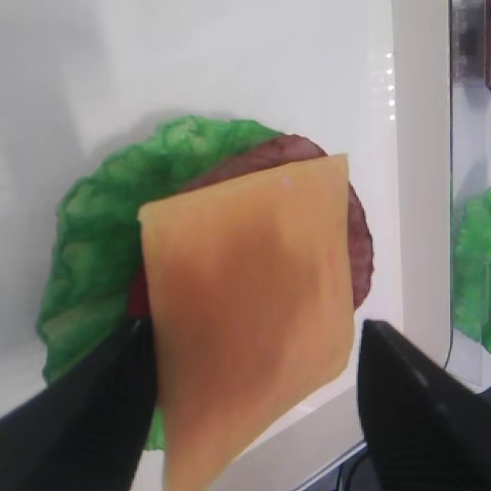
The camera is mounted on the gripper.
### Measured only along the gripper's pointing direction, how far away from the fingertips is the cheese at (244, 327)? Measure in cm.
1.9

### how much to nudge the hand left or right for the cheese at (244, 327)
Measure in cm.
0.4 to the left

